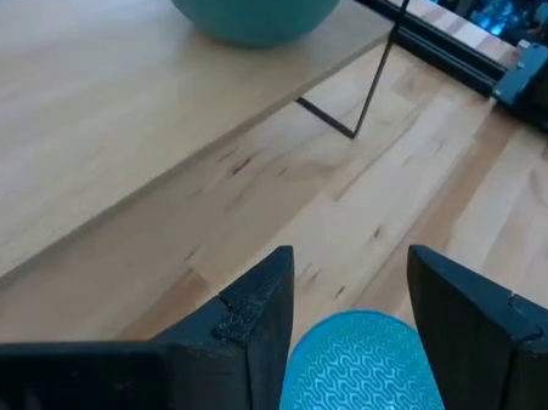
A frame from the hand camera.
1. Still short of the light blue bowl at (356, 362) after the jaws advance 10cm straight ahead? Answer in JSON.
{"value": true}
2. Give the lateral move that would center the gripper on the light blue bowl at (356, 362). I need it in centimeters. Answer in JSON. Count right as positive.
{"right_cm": 2.0}
